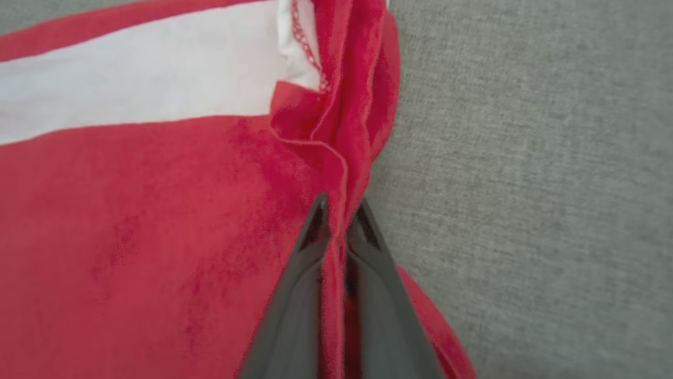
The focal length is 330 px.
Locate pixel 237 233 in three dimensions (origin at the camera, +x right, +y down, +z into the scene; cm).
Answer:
(-2.9, 1.3, 9.4)

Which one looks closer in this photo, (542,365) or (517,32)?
(542,365)

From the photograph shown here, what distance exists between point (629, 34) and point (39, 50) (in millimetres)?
217

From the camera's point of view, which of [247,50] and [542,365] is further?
[247,50]

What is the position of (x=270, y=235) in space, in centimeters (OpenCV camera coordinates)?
(-1.9, 1.3, 9.3)

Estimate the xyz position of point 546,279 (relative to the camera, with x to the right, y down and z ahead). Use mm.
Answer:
(55, 24, 88)

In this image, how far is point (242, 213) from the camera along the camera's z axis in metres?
0.096

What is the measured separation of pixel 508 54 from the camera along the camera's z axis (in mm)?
105

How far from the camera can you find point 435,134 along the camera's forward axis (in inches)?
3.96

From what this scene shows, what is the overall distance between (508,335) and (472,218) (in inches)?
1.21

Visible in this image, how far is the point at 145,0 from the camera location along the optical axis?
0.123m

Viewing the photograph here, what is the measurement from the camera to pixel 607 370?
0.082 meters

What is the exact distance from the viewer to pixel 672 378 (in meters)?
0.080

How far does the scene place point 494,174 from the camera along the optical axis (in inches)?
3.77

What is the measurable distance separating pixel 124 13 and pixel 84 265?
97 millimetres

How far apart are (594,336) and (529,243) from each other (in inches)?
1.05

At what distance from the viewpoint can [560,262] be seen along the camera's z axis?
0.290 feet

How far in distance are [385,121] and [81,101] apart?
10.9 cm

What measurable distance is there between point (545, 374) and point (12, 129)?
0.187m

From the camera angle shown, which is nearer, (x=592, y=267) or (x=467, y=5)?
(x=592, y=267)

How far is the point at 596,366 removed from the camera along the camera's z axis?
3.23 inches
